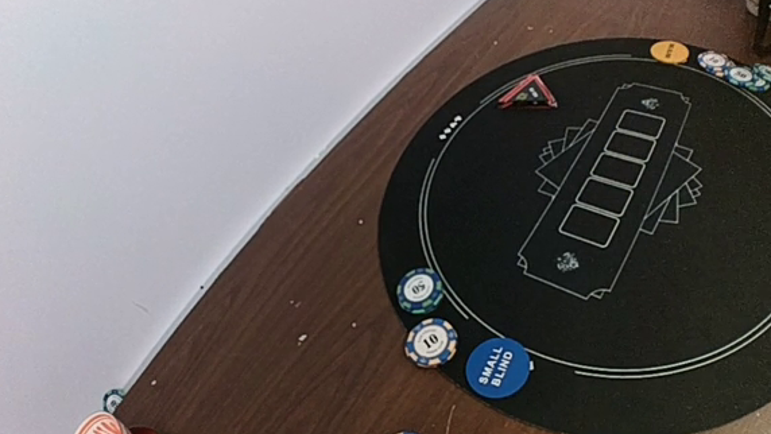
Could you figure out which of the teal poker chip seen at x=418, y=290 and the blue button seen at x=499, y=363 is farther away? That would be the teal poker chip.
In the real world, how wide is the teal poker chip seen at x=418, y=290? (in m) Something like 0.040 metres.
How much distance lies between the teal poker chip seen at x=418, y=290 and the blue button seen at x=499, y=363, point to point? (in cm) About 9.7 centimetres.
